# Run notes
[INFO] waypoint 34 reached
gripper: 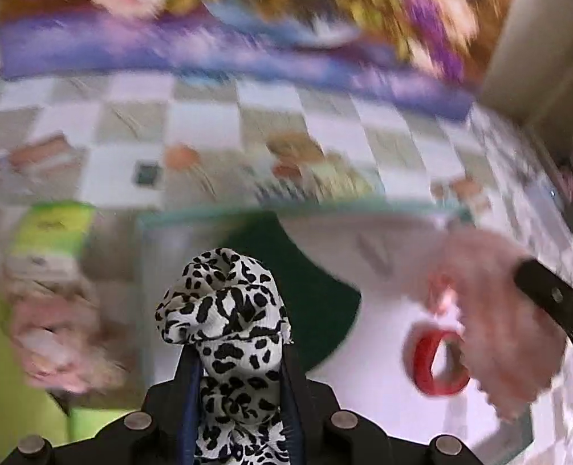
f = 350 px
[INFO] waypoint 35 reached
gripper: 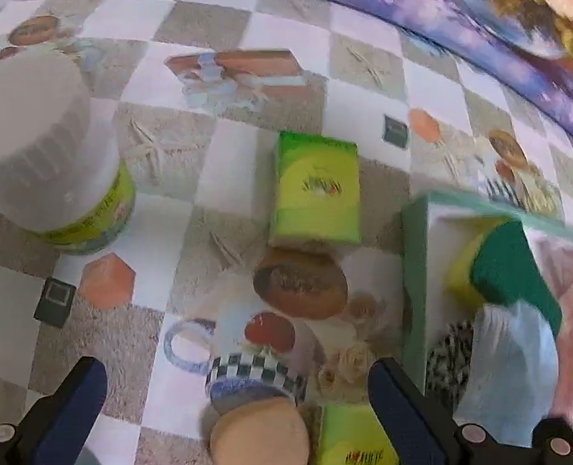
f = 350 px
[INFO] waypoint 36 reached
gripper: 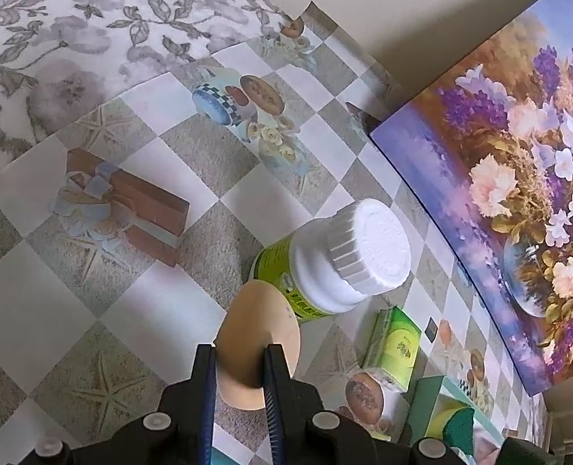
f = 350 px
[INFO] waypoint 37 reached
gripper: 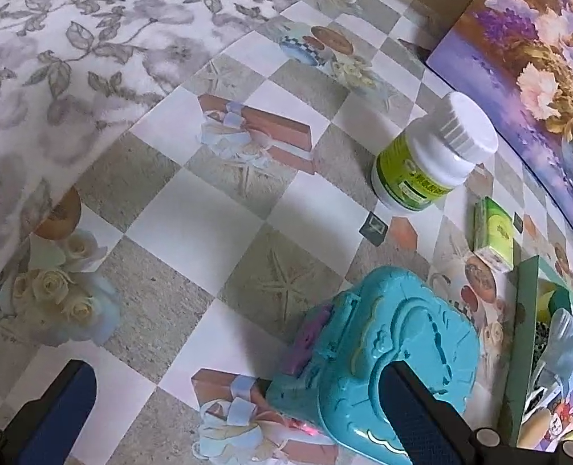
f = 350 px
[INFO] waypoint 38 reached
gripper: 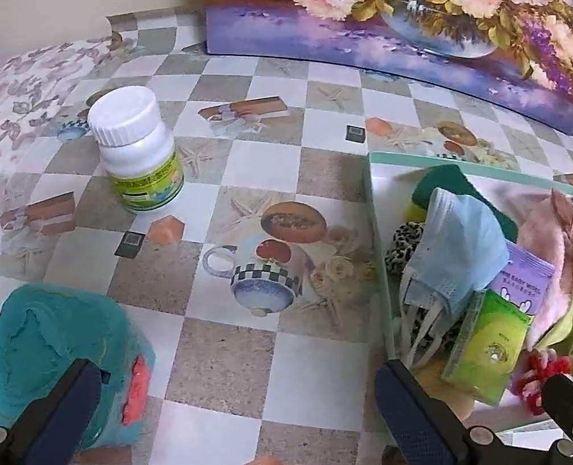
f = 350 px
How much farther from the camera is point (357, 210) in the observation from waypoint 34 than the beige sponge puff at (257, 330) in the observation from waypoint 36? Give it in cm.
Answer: 17.6
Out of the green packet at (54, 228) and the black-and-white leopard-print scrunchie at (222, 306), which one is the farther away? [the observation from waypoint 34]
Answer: green packet
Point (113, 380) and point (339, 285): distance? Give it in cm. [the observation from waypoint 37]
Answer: 15.5
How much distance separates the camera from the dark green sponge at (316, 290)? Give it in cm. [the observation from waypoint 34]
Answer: 21.8
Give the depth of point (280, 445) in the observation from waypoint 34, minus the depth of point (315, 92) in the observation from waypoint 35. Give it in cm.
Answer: -12.3
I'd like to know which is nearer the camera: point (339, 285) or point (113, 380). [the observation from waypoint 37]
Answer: point (113, 380)
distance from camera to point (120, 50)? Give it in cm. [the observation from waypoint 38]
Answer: 45.7
